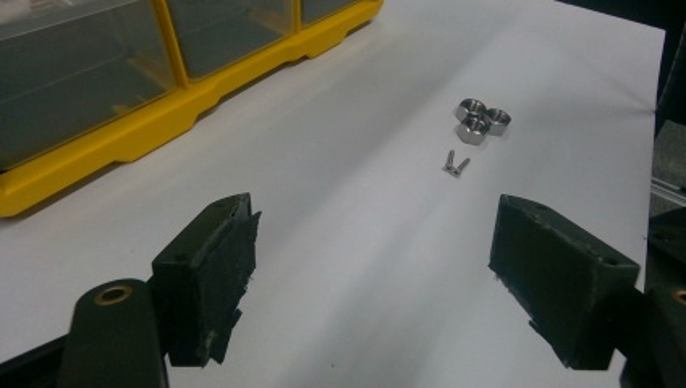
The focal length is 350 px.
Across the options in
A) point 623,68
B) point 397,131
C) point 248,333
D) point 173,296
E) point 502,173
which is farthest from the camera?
point 623,68

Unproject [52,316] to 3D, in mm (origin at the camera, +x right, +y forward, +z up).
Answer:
(-143, 171, -60)

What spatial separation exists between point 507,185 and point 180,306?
243 mm

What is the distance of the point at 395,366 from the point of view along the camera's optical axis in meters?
0.17

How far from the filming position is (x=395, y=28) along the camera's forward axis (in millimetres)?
404

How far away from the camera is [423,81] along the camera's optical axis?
1.095 feet

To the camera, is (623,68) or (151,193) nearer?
(151,193)

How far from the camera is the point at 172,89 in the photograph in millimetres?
249

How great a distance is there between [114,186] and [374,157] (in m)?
0.18

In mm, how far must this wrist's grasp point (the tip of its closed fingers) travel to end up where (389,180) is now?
137

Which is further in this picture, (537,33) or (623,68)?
(537,33)

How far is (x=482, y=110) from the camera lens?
0.950 feet

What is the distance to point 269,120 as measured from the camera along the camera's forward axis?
280mm

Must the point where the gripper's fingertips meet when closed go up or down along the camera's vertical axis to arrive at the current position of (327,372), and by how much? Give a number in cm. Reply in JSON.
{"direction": "down", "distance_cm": 7.6}

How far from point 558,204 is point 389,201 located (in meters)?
0.12

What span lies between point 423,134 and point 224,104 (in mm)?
164

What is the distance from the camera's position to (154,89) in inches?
9.39

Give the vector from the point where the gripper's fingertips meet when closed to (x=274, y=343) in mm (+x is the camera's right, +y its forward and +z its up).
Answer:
(-43, 57, -65)

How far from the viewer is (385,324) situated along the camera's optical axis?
0.594 ft

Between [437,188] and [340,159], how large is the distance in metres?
0.07

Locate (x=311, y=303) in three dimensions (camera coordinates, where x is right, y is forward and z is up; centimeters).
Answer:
(-1.7, 18.6, -5.7)

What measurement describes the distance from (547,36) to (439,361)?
1.382 ft

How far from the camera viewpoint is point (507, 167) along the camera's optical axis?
0.27 metres

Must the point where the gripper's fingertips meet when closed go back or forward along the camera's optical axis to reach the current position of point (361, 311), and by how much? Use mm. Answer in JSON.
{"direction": "forward", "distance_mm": 71}

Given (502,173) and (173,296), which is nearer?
(173,296)

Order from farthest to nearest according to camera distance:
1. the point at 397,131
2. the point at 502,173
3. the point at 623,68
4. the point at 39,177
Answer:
the point at 623,68, the point at 397,131, the point at 502,173, the point at 39,177

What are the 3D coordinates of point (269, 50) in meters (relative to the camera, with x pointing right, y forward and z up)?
(-0.063, 0.301, 0.124)
